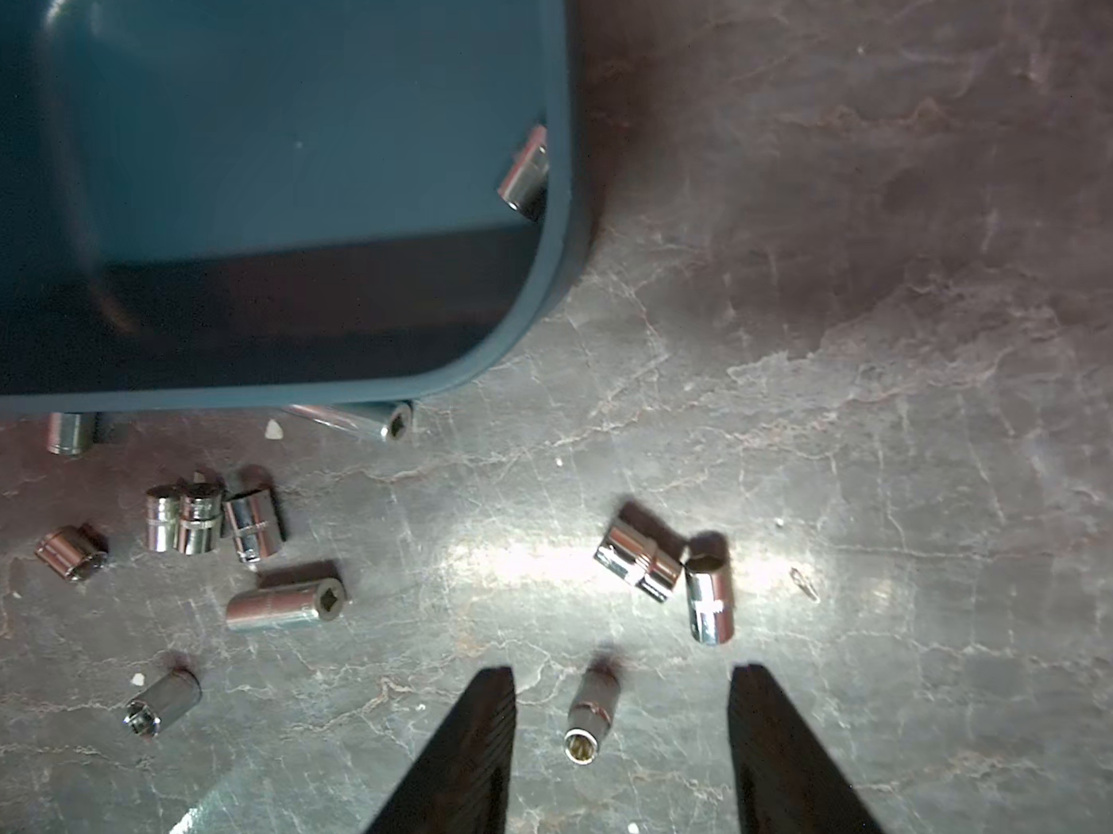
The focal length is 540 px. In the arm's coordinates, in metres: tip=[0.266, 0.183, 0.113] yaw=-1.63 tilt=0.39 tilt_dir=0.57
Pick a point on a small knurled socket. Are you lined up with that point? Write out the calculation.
Small knurled socket: at (631, 555)
Going straight down, the gripper lands at: (682, 500)
Gap right in the image ≈ -0.016 m
Gap up in the image ≈ -0.015 m
Image right, in the arm's axes = (cos(yaw), sin(yaw)) = (cos(-1.63), sin(-1.63)) = (-0.059, -0.998)
Image up, in the arm's axes = (-sin(yaw), cos(yaw)) = (0.998, -0.059)
Move = gap right × image right + gap up × image up = -0.016 × (-0.059, -0.998) + (-0.015) × (0.998, -0.059) = (-0.014, 0.017) m
Goal = tip + move = (0.266, 0.183) + (-0.014, 0.017) = (0.252, 0.200) m
Length of the move = √((-0.014)² + 0.017²) = 0.022 m
Lined up (within 0.02 m)? 0.022 ≥ 0.02, so no
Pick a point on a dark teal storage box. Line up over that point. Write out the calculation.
Dark teal storage box: at (197, 135)
Going straight down, the gripper lands at: (682, 500)
Gap right in the image ≈ -0.192 m
Gap up in the image ≈ 0.125 m
Image right, in the arm's axes = (cos(yaw), sin(yaw)) = (cos(-1.63), sin(-1.63)) = (-0.059, -0.998)
Image up, in the arm's axes = (-sin(yaw), cos(yaw)) = (0.998, -0.059)
Move = gap right × image right + gap up × image up = -0.192 × (-0.059, -0.998) + 0.125 × (0.998, -0.059) = (0.136, 0.184) m
Goal = tip + move = (0.266, 0.183) + (0.136, 0.184) = (0.402, 0.367) m
Length of the move = √(0.136² + 0.184²) = 0.229 m
Lined up before moving (within 0.02 m)? 0.229 ≥ 0.02, so no
